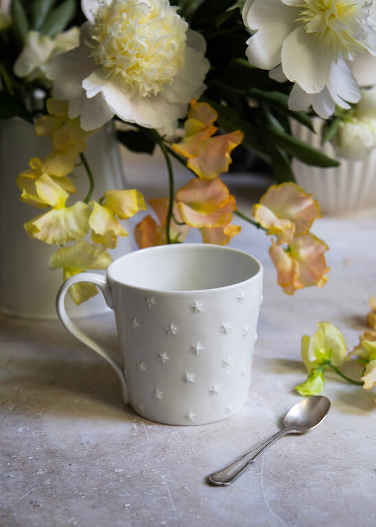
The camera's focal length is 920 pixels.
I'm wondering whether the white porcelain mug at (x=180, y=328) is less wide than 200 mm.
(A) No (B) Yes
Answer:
B
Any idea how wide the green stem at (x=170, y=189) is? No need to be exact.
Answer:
3 mm
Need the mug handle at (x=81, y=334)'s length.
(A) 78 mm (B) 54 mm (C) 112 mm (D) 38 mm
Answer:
A
